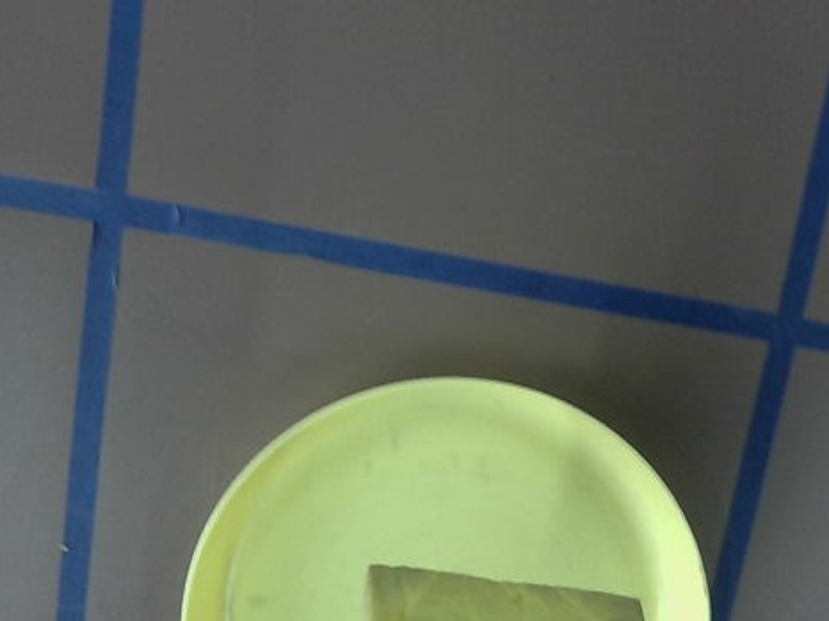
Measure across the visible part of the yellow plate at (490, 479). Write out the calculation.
Actual size ~ 17.9 cm
Edge pixels: (183, 608), (690, 531)
Size in the image = sqrt((690 - 183)**2 + (608 - 531)**2) = 513 px
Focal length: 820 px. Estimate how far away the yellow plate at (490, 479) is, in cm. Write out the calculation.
Depth = focal length * actual size / size in the image = 820 * 17.9 / 513 = 28.6 cm
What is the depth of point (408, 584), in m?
0.16
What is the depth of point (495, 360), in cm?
29.0
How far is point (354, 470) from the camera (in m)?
0.29
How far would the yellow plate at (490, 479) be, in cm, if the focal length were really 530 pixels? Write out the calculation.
Depth = focal length * actual size / size in the image = 530 * 17.9 / 513 = 18.5 cm
